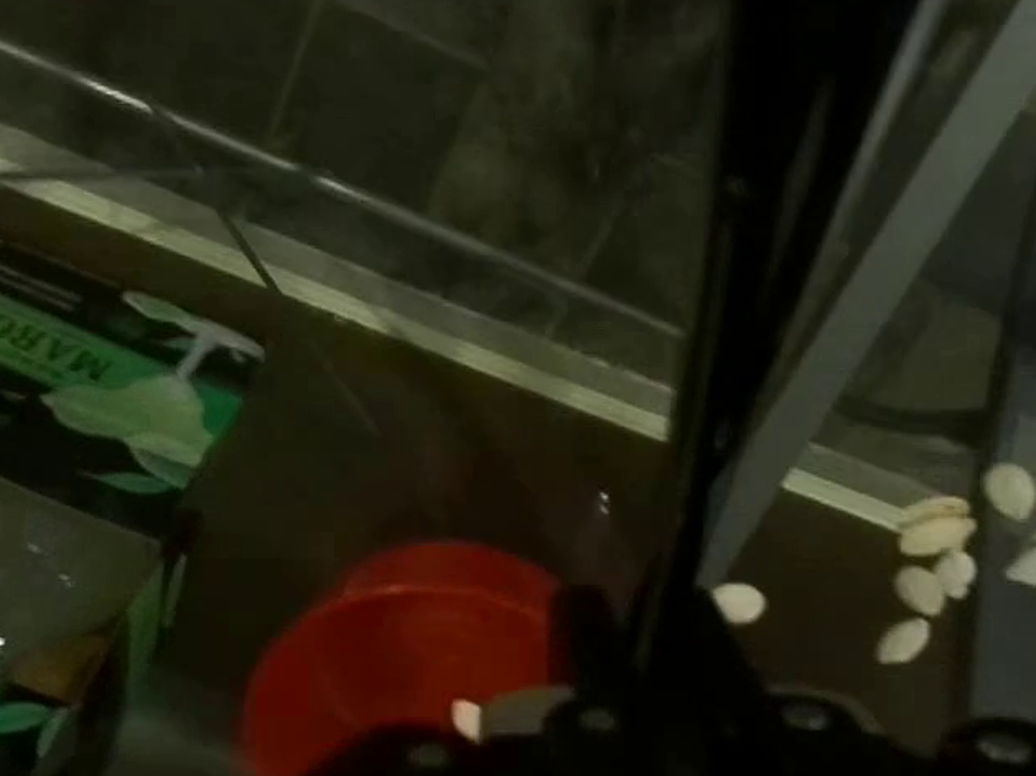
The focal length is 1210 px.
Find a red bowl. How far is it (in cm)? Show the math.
Position in the image: (389, 636)
Endpoints: (244, 703), (561, 587)
Apparent size = √((561 − 244)² + (703 − 587)²) = 338 px
Physical size ≈ 10.3 cm
Depth = focal length × physical size ÷ apparent size = 1210 × 10.3 ÷ 338 = 36.9 cm
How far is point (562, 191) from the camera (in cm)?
33.8
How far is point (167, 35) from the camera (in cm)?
32.6
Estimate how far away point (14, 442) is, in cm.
27.2
